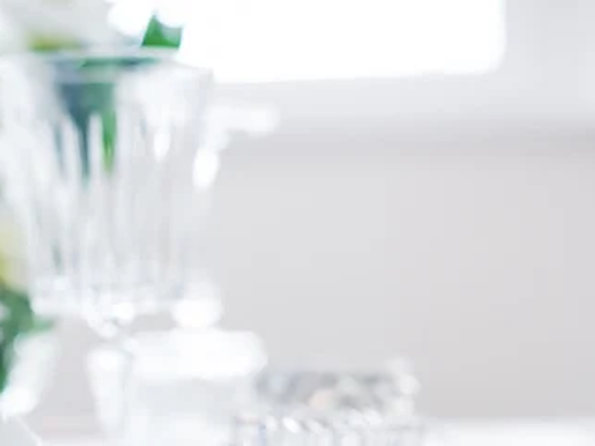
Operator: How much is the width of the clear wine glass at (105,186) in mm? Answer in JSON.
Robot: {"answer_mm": 90}
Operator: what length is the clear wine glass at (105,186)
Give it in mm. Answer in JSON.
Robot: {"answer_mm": 190}
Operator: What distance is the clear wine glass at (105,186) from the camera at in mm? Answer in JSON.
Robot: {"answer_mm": 909}
